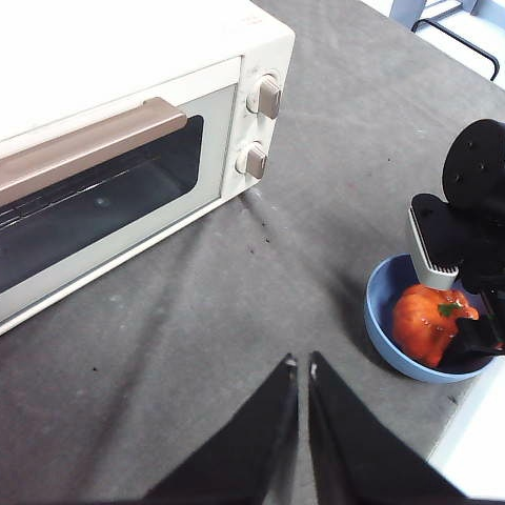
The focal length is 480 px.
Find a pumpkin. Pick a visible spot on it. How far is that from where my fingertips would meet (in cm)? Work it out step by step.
Where the fingertips would meet: at (307, 367), depth ≈ 12.3 cm
Pumpkin: at (431, 321), depth ≈ 43.9 cm
Ahead = object depth − fingertip depth = 43.9 − 12.3 = 31.6 cm
Right of the fingertips ≈ 11.7 cm
Down from the fingertips ≈ 3.3 cm
Total distance = √(ahead² + right² + down²) = √(31.6² + 11.7² + 3.3²) = 33.9 cm
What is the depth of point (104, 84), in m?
0.307
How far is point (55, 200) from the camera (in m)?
0.335
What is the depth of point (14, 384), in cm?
37.5
